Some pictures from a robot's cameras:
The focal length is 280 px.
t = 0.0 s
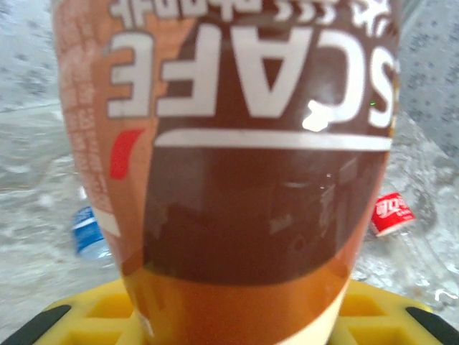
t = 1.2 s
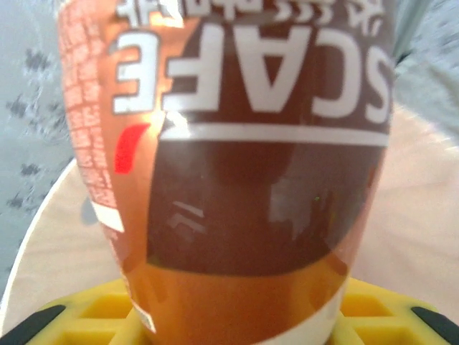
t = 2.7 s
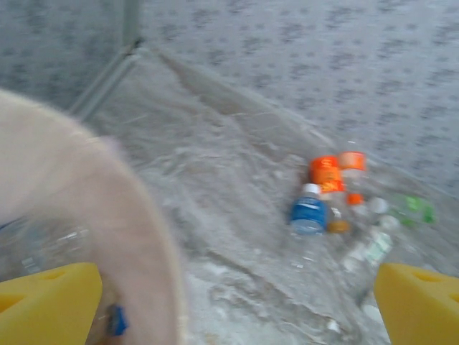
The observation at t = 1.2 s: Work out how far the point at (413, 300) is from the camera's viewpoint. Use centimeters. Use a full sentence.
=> The distance from the camera to the point at (413, 300) comes out to 6.5 centimeters.
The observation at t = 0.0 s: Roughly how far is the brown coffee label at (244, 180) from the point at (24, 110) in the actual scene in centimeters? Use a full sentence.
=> The brown coffee label at (244, 180) and the point at (24, 110) are 54.4 centimeters apart.
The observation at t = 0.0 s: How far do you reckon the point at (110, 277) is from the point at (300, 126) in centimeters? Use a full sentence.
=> The distance from the point at (110, 277) to the point at (300, 126) is 36.7 centimeters.
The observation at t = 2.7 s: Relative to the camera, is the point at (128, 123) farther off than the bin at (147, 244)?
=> Yep
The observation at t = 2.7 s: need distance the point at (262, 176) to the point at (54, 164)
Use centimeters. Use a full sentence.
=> The 3D distance between the point at (262, 176) and the point at (54, 164) comes to 41.8 centimeters.
